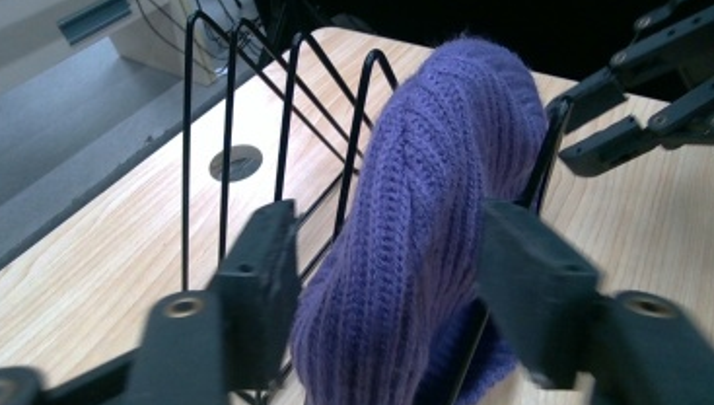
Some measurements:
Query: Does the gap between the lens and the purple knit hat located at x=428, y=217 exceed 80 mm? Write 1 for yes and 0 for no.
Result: 1
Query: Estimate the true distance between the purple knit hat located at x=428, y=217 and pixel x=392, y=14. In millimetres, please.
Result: Around 1443 mm
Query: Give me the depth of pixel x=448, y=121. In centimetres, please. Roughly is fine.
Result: Around 12 cm
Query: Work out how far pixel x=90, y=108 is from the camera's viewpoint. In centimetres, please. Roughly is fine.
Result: Around 155 cm
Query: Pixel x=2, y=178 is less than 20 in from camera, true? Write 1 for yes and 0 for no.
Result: 0
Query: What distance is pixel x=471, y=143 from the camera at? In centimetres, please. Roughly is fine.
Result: Around 12 cm
